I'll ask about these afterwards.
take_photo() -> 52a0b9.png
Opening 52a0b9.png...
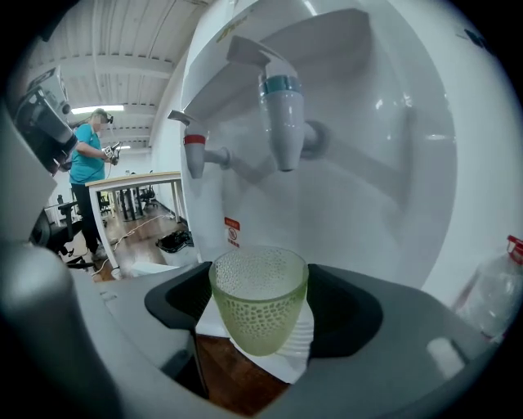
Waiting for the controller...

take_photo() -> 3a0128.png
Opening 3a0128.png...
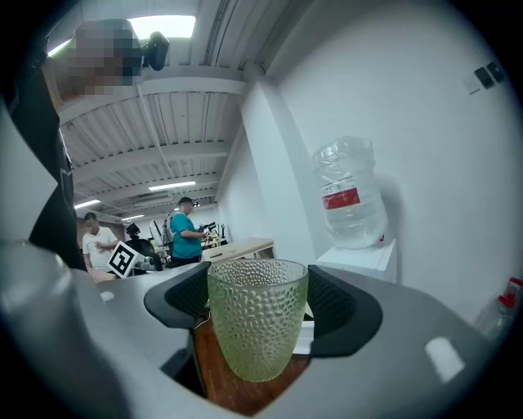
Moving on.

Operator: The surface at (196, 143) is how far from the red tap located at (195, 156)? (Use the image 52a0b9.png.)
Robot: 1.4 cm.
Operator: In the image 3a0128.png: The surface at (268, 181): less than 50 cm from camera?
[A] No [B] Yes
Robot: [A]
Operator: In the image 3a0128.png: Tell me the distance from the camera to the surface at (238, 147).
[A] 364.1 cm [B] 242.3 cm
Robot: [B]
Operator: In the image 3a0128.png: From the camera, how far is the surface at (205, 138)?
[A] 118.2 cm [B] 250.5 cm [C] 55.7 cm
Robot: [B]
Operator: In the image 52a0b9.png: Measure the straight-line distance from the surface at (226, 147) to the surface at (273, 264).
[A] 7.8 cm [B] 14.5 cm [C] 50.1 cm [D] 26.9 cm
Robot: [B]
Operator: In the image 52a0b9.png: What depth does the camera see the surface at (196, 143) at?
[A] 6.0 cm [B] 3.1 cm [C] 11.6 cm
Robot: [C]
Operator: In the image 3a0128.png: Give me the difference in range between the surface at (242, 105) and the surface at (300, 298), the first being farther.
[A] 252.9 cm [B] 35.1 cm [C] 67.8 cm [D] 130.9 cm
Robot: [D]
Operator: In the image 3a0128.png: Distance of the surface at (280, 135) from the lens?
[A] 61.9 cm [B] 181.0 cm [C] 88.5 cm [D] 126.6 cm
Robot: [C]
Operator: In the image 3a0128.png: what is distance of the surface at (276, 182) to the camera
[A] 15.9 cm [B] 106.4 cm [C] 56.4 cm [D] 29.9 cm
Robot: [B]
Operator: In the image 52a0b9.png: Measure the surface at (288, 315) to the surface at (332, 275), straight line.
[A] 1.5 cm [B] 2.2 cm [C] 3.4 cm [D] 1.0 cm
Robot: [C]
